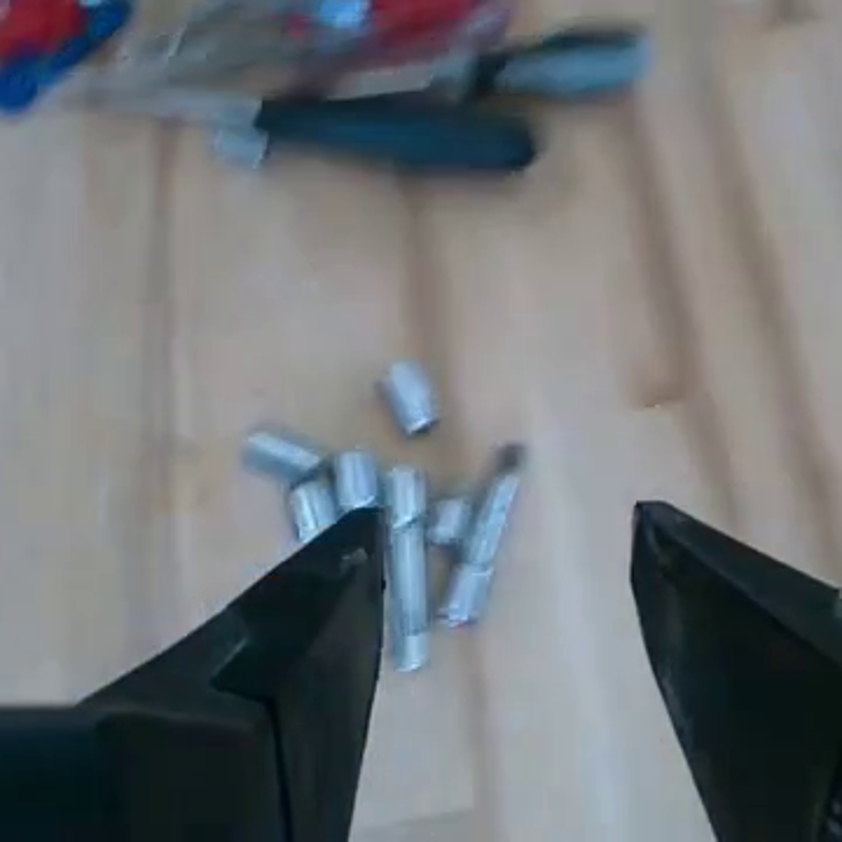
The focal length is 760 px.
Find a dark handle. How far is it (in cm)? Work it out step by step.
Pixel: (417, 136)
Edges: (261, 111), (536, 153)
Size in the image = sqrt((536 - 261)**2 + (153 - 111)**2) = 278 px
True size ~ 11.3 cm
Distance = focal length * true size / size in the image = 760 * 11.3 / 278 = 30.9 cm
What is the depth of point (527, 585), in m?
0.285
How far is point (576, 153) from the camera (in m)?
0.351
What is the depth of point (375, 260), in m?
0.314
